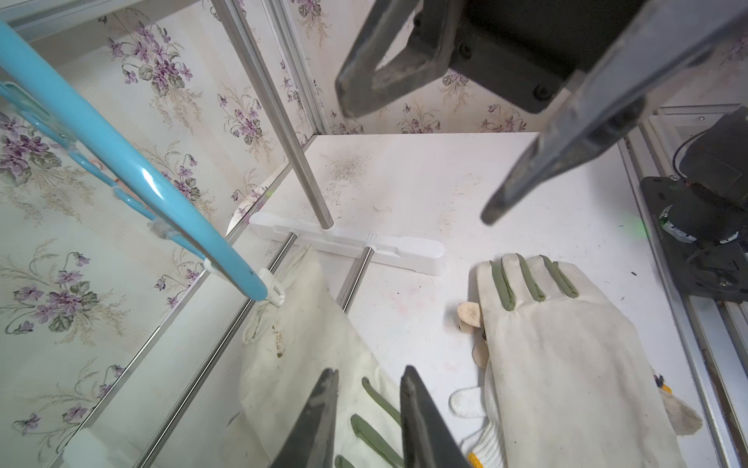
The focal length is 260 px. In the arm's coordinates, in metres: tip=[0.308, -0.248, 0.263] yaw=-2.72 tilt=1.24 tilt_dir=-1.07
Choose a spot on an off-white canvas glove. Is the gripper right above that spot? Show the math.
Off-white canvas glove: pixel (577, 397)
Spot straight below the gripper: (424, 455)
Offset right in the picture ≈ 0.153 m
Offset up in the picture ≈ 0.034 m
Picture right, in the arm's axes = (cos(yaw), sin(yaw)) = (cos(-2.72), sin(-2.72)) = (-0.912, -0.409)
Picture up, in the arm's axes = (-sin(yaw), cos(yaw)) = (0.409, -0.912)
Move = offset right × picture right + offset up × picture up = 0.153 × (-0.912, -0.409) + 0.034 × (0.409, -0.912) = (-0.126, -0.094) m
New position = tip + move = (0.308, -0.248) + (-0.126, -0.094) = (0.182, -0.342) m
Distance to move = √((-0.126)² + (-0.094)²) = 0.157 m
Lined up (within 0.02 m)? 0.157 ≥ 0.02, so no
